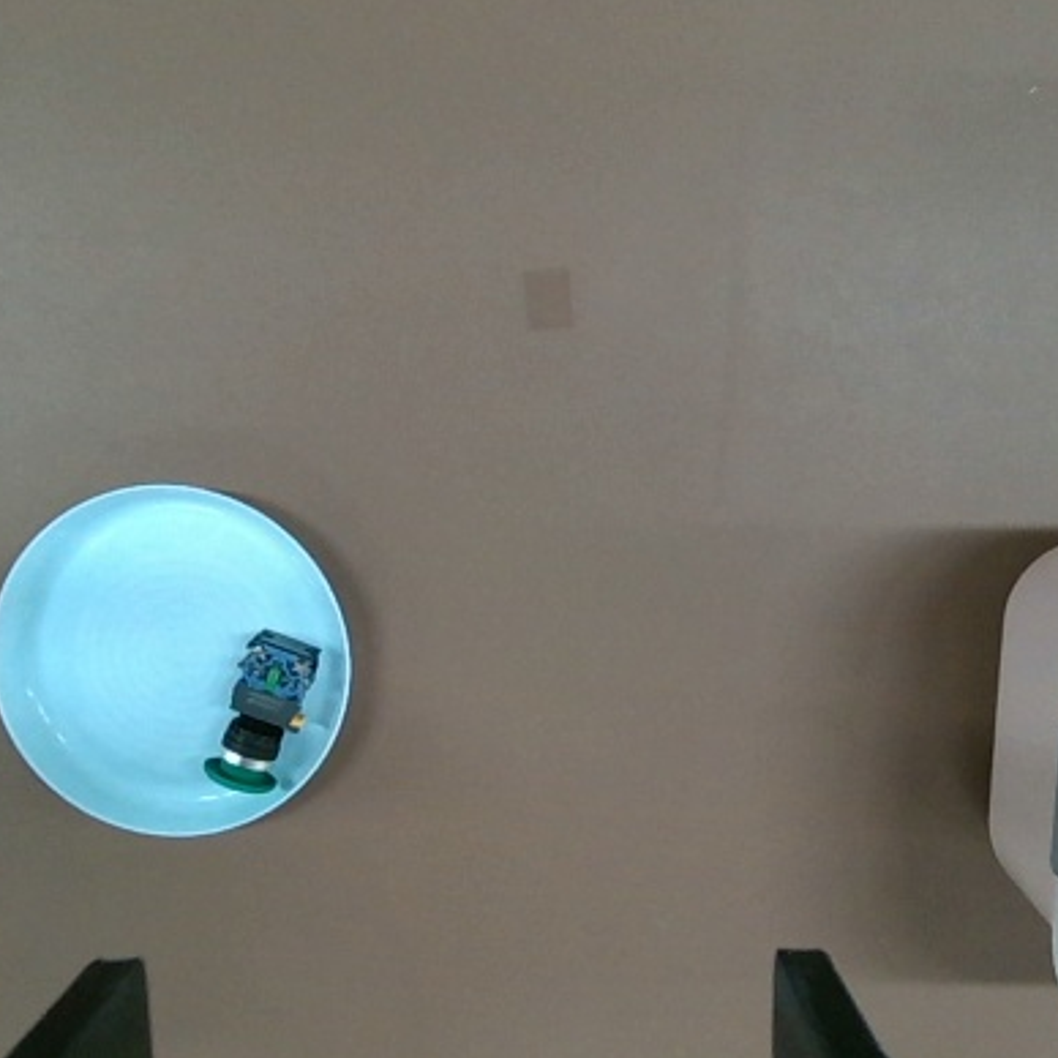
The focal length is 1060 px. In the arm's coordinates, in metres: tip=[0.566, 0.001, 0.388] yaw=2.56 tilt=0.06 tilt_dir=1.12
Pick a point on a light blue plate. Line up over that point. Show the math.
Light blue plate: at (134, 601)
Where the gripper would land: (510, 580)
Gap right in the image ≈ -0.198 m
Gap up in the image ≈ -0.007 m
Image right, in the arm's axes = (cos(yaw), sin(yaw)) = (cos(2.56), sin(2.56)) = (-0.836, 0.549)
Image up, in the arm's axes = (-sin(yaw), cos(yaw)) = (-0.549, -0.836)
Move = gap right × image right + gap up × image up = -0.198 × (-0.836, 0.549) + (-0.007) × (-0.549, -0.836) = (0.169, -0.103) m
New position = tip + move = (0.566, 0.001) + (0.169, -0.103) = (0.735, -0.102) m
Length of the move = √(0.169² + (-0.103)²) = 0.198 m
Already lined up (within 0.02 m)? 0.198 ≥ 0.02, so no
